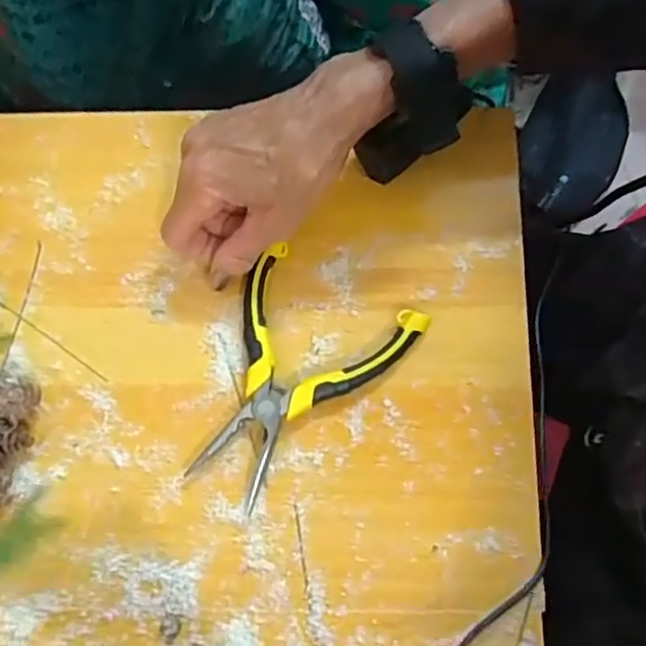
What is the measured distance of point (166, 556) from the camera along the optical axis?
0.36 m

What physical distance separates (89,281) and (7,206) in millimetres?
75

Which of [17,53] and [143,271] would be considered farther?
[17,53]

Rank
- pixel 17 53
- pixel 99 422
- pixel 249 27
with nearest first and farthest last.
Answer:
pixel 99 422 → pixel 17 53 → pixel 249 27

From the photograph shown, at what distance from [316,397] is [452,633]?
14.4cm

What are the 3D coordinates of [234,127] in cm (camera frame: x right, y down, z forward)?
(-4.7, -10.3, 34.3)

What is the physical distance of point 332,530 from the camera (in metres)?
0.36

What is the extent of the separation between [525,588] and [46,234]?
0.35 meters

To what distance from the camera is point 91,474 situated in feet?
1.21

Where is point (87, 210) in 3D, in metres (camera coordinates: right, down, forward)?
(-0.147, -0.070, 0.404)

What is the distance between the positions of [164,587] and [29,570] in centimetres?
7.6

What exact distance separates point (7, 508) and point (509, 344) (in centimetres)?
30.0

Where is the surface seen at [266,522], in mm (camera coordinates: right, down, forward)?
(-31, 110, 359)

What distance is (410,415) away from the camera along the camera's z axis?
1.217ft

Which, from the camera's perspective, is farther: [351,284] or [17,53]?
[17,53]

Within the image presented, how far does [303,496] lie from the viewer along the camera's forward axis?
36.2 cm

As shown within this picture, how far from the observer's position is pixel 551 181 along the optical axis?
896 mm

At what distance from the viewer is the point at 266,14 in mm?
642

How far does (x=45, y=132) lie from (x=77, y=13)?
7.36 inches

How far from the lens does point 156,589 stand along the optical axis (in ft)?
1.16

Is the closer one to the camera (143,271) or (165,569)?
(165,569)

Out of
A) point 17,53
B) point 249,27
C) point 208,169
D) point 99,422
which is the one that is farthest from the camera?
point 249,27

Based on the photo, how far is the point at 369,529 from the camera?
1.175 feet
